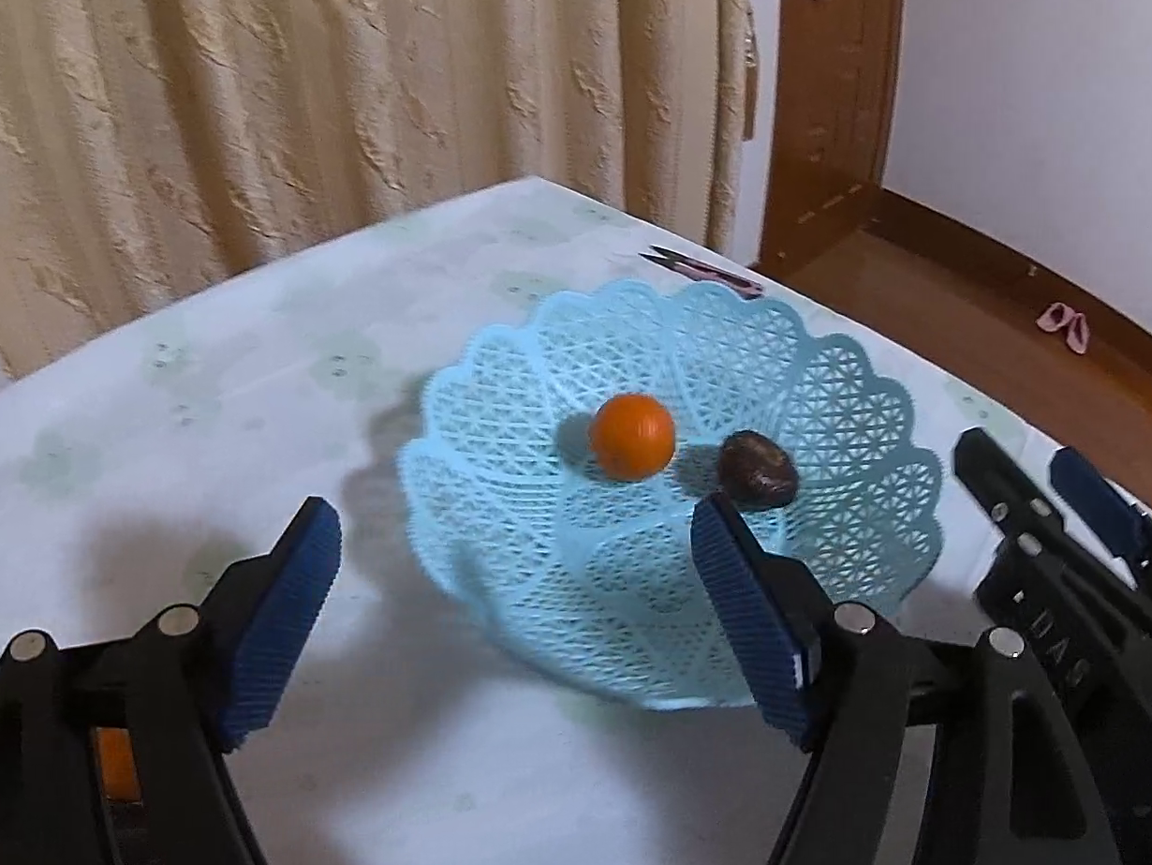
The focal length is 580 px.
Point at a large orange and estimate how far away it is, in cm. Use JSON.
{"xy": [633, 436], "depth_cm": 23.7}
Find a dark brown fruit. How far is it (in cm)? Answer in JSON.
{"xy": [758, 474], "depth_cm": 22.5}
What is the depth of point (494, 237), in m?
0.47
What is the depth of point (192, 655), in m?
0.06
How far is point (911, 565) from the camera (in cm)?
15.6
